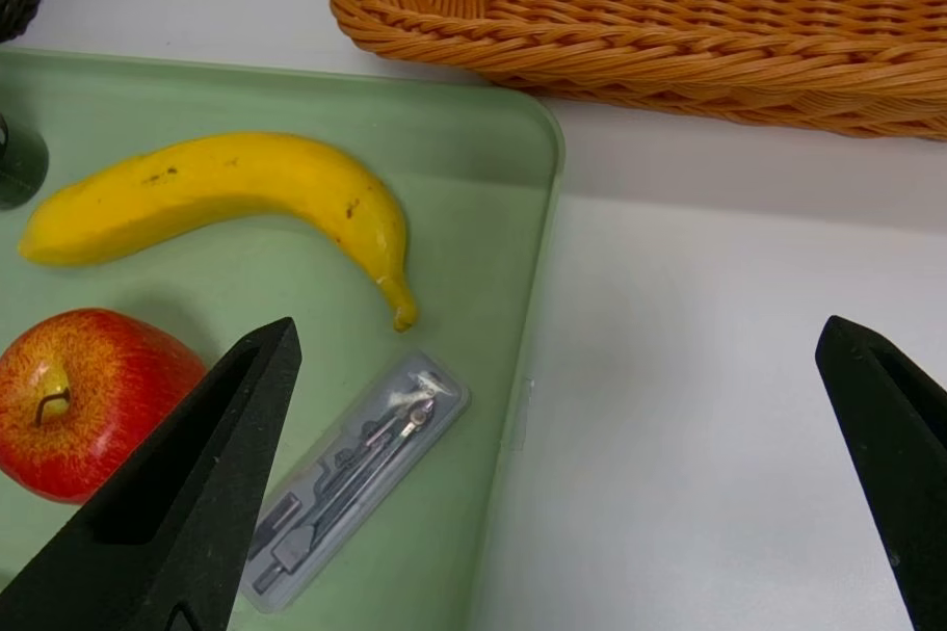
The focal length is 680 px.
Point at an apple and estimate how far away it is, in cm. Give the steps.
Position in the image: (98, 372)
Endpoints: (3, 470), (143, 322)
Apparent span = sqrt((143 - 3)^2 + (470 - 322)^2) = 204 px
Real span ≈ 7.3 cm
Depth = focal length * real span / apparent span = 680 * 7.3 / 204 = 24.3 cm
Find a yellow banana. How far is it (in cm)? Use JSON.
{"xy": [217, 178], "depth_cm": 29.6}
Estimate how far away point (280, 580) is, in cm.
27.9
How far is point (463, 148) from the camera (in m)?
0.317
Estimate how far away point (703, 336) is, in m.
0.282
